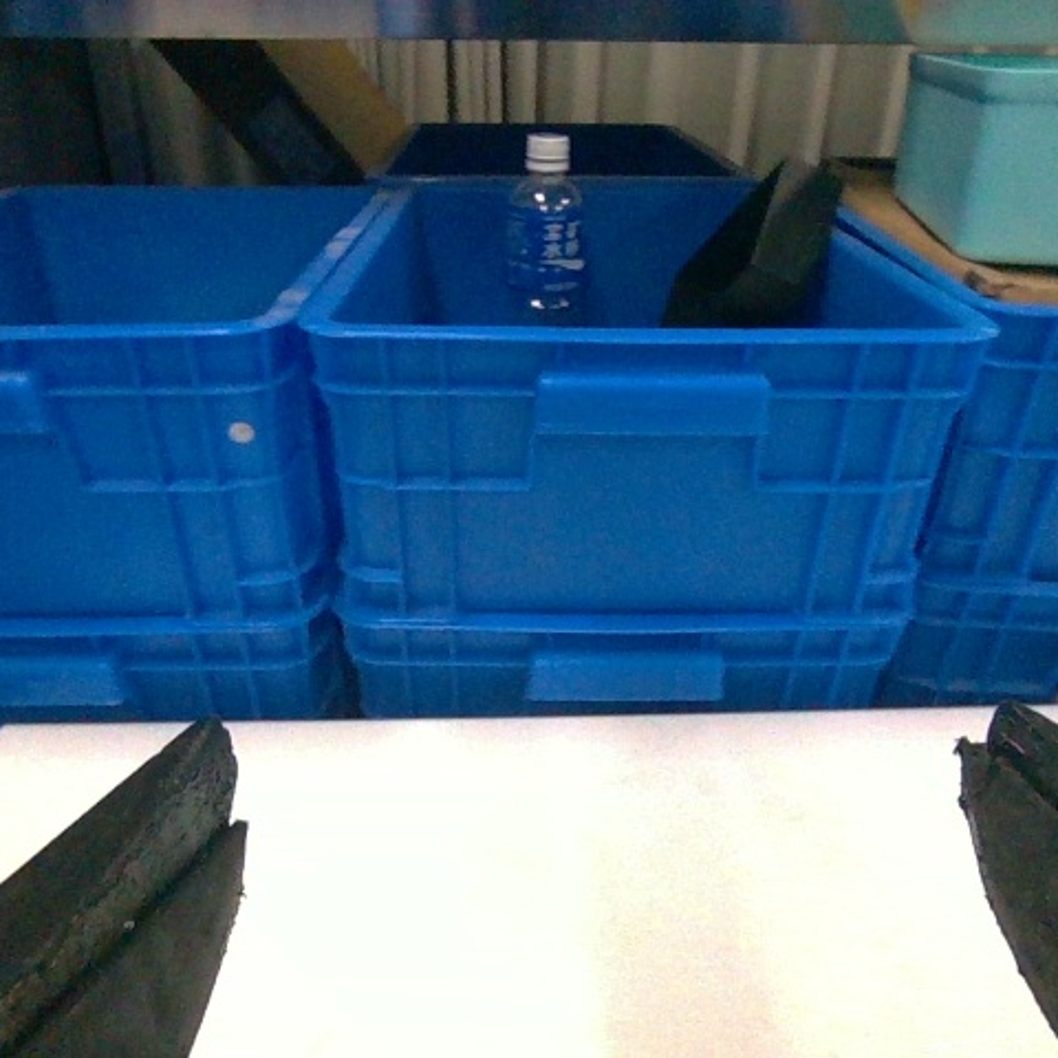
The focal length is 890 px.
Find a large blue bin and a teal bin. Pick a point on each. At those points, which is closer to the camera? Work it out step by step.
Large blue bin: pixel (616, 463), depth ≈ 42.5 cm
Teal bin: pixel (1037, 159), depth ≈ 48.9 cm
Depths: 42.5 < 48.9
Answer: large blue bin
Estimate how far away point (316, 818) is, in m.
0.42
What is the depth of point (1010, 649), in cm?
53.0
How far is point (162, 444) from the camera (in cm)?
41.0
